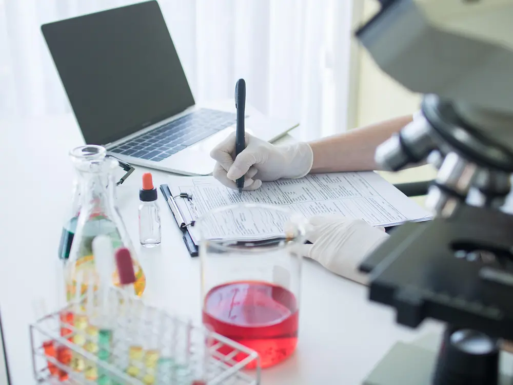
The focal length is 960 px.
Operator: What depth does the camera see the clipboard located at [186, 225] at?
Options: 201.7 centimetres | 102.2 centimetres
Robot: 102.2 centimetres
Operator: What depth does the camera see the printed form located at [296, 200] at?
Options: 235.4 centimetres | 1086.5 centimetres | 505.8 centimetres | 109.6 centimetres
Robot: 109.6 centimetres
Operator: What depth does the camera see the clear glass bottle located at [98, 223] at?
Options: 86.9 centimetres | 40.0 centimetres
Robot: 86.9 centimetres
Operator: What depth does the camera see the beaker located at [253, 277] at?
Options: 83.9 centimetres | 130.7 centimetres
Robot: 83.9 centimetres
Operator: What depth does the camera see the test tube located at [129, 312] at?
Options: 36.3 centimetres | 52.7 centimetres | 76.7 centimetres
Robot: 76.7 centimetres
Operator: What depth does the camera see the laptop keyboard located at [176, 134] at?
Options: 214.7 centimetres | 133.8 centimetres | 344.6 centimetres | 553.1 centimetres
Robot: 133.8 centimetres
